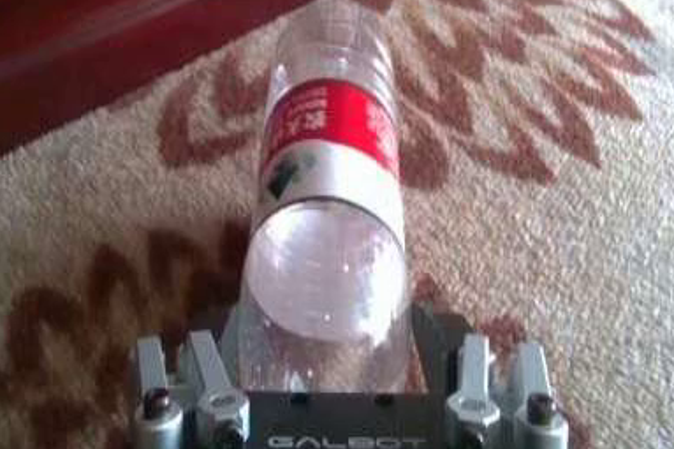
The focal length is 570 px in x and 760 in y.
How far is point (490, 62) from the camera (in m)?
0.412
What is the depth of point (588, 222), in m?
0.322
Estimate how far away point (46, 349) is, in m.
0.235
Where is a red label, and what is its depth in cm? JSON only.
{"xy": [321, 110], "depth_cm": 23.8}
